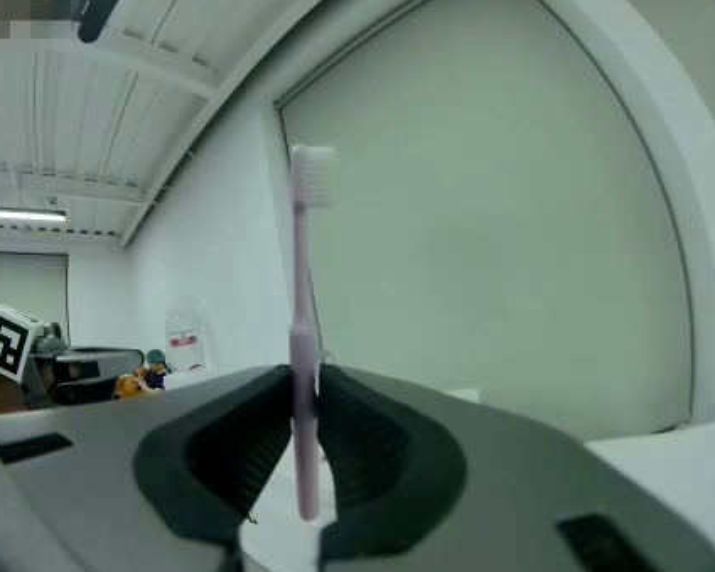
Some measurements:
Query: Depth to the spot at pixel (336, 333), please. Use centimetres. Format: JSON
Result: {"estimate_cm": 128.3}
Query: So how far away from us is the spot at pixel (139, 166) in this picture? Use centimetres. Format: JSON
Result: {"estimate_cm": 182.4}
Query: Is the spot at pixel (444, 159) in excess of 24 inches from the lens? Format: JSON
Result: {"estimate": true}
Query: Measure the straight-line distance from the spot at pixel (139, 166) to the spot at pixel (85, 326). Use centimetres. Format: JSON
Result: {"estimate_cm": 290.4}
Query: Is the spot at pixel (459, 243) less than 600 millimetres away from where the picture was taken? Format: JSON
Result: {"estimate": false}
